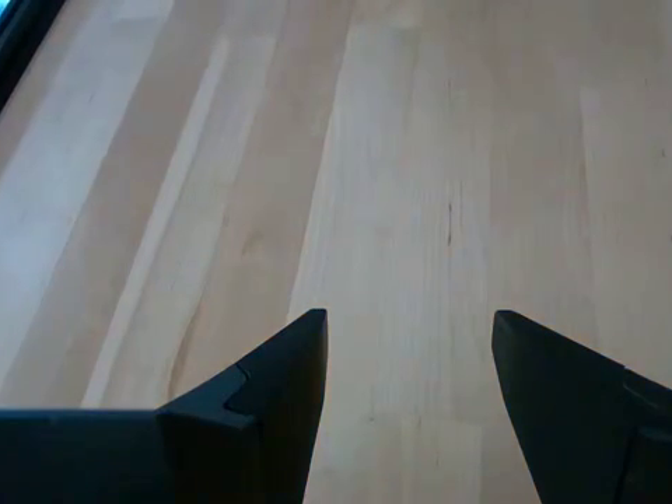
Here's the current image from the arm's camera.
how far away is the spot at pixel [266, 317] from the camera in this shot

~0.221m

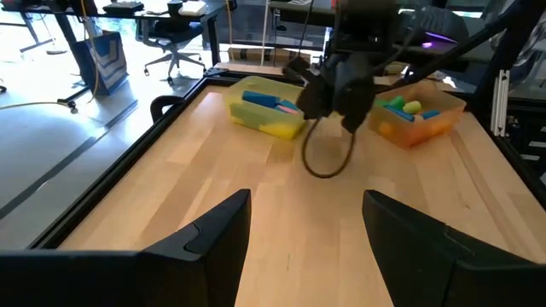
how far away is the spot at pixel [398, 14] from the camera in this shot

~0.375m

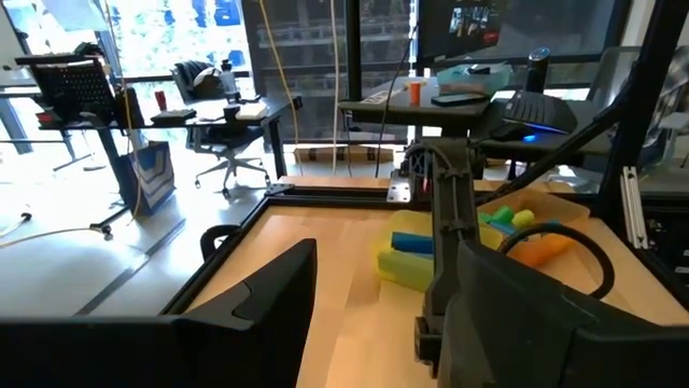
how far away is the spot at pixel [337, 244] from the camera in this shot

~0.662m

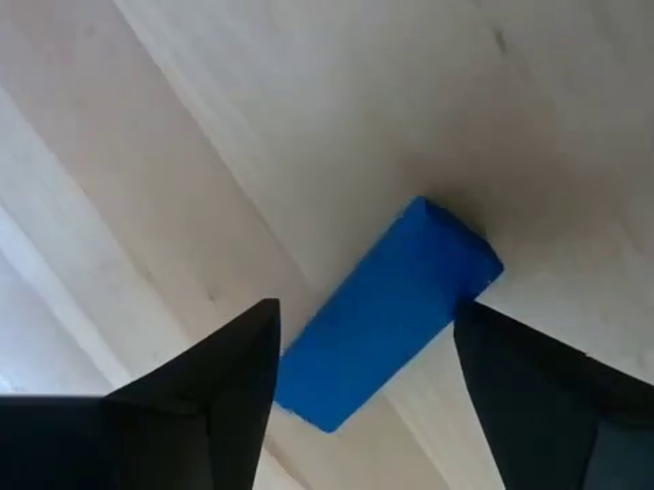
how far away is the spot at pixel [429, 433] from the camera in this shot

~0.136m

